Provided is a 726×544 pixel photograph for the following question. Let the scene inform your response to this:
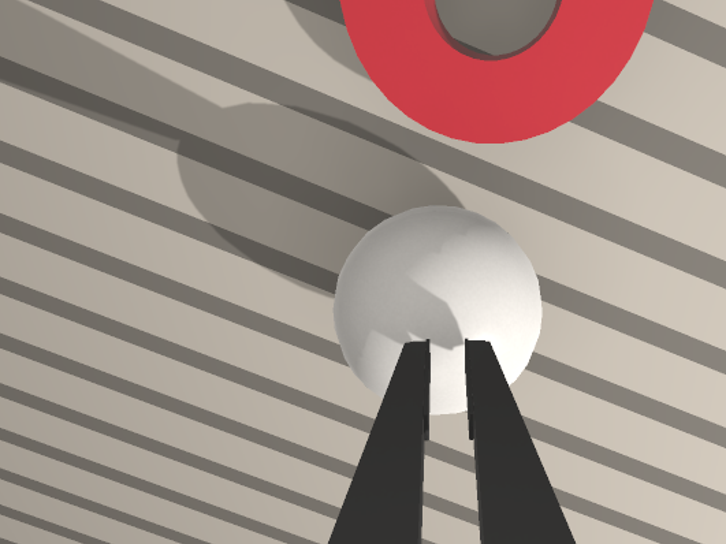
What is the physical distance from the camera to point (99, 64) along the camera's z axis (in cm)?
17.0

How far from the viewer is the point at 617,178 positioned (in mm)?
142

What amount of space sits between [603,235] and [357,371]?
84 millimetres

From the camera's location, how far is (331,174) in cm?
16.6

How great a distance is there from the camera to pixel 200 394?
22.2 cm

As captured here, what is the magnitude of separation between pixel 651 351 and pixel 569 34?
4.21 inches

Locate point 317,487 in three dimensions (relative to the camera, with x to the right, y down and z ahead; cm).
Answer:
(-1.8, 9.2, 23.1)

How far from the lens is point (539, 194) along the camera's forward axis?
0.494 feet

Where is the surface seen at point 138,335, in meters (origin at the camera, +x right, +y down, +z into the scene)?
(-0.083, 0.024, 0.216)

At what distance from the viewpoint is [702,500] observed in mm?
184

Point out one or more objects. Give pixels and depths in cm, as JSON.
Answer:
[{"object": "ball", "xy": [436, 300], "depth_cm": 11.6}]

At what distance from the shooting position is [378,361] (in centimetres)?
12.4

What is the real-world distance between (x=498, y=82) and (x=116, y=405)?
0.20 m

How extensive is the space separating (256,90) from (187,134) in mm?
28

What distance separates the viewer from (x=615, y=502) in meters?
0.20
